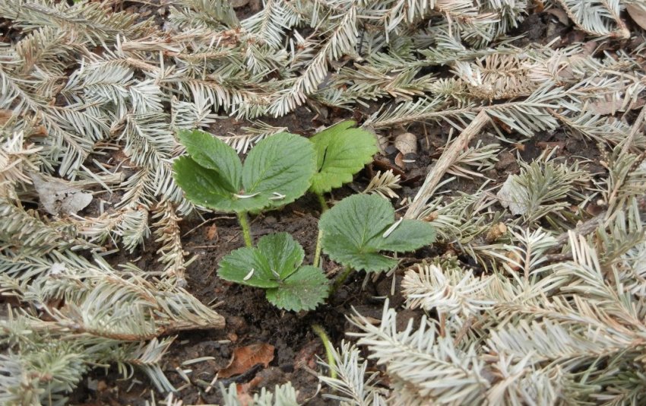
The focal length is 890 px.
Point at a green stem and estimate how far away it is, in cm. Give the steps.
Pixel: (320, 232)
Edges: (316, 266), (322, 194)
Apparent size = sqrt((322 - 316)^2 + (266 - 194)^2) = 72 px
Actual size ≈ 4.5 cm
Distance from the camera = focal length * actual size / apparent size = 890 * 4.5 / 72 = 55.6 cm
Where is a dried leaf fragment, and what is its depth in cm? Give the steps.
Pixel: (60, 195)
Edges: (31, 179), (85, 207)
Apparent size = sqrt((85 - 31)^2 + (207 - 179)^2) = 61 px
Actual size ≈ 3.7 cm
Distance from the camera = focal length * actual size / apparent size = 890 * 3.7 / 61 = 54.0 cm
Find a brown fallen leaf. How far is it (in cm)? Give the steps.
Pixel: (248, 359)
Edges: (217, 374), (273, 347)
Apparent size = sqrt((273 - 217)^2 + (374 - 347)^2) = 62 px
Actual size ≈ 3.4 cm
Distance from the camera = focal length * actual size / apparent size = 890 * 3.4 / 62 = 48.8 cm
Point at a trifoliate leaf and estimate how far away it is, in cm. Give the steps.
Pixel: (249, 179)
Edges: (175, 173), (313, 170)
Apparent size = sqrt((313 - 175)^2 + (173 - 170)^2) = 138 px
Actual size ≈ 8.0 cm
Distance from the camera = focal length * actual size / apparent size = 890 * 8.0 / 138 = 51.6 cm
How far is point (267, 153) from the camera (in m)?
0.523
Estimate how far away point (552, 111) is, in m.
0.586
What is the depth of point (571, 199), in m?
0.549
